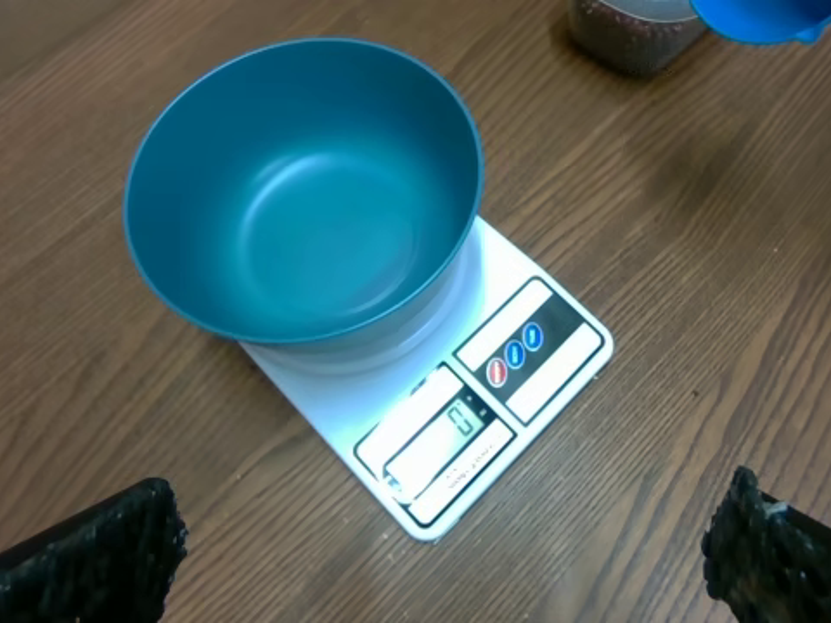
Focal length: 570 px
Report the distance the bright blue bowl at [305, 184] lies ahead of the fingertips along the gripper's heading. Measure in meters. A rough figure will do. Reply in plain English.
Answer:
0.26 m.
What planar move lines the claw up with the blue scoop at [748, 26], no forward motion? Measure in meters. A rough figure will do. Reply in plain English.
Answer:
Just 0.13 m to the right and 0.08 m up.
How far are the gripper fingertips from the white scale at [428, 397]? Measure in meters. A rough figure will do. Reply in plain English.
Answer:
0.20 m in a straight line.
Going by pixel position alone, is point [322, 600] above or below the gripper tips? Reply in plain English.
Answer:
In the frame, point [322, 600] is below the gripper tips.
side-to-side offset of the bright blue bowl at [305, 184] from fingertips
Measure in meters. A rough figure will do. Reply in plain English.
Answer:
That's 0.09 m to the left.
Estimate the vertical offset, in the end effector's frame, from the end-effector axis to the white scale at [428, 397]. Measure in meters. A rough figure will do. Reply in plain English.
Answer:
The up/down offset of the white scale at [428, 397] from the tool axis, in the tool frame, is 0.10 m down.
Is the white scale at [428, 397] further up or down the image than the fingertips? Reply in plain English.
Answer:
In the image, the white scale at [428, 397] appears further up.
